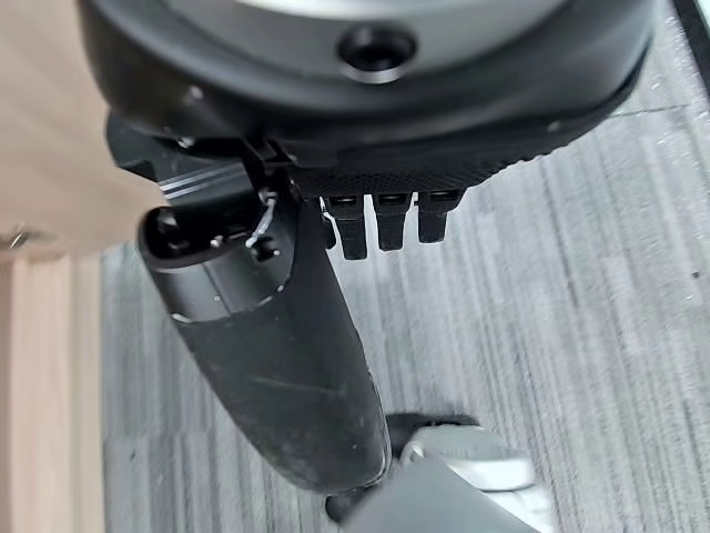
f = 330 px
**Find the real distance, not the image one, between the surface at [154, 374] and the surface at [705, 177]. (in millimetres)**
1023 mm

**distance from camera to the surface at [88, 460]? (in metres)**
0.537 m

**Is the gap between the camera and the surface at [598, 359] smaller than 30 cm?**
No

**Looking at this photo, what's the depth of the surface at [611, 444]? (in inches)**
20.6 in

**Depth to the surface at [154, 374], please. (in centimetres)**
60.7 cm

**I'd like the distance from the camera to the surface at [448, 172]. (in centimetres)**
6.9 cm

